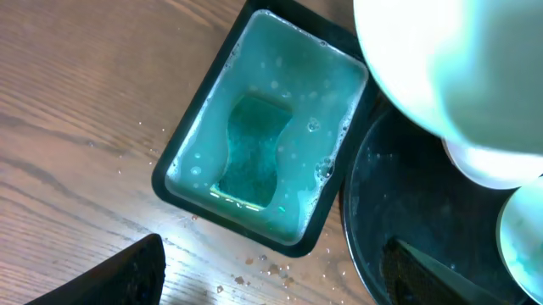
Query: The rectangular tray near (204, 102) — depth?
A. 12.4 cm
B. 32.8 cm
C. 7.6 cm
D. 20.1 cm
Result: B
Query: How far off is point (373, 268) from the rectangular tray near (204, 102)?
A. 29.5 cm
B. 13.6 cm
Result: A
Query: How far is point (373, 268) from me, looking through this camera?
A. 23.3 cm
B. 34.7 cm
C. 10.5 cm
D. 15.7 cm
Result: B
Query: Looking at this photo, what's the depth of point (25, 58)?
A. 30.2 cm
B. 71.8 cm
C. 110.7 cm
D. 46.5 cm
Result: A
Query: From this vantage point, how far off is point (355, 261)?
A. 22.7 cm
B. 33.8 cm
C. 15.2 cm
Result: B
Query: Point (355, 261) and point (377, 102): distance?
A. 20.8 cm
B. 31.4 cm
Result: A
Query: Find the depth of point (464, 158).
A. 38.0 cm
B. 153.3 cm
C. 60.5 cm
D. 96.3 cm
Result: A
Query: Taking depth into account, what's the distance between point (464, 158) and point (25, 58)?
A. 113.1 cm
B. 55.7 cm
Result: B
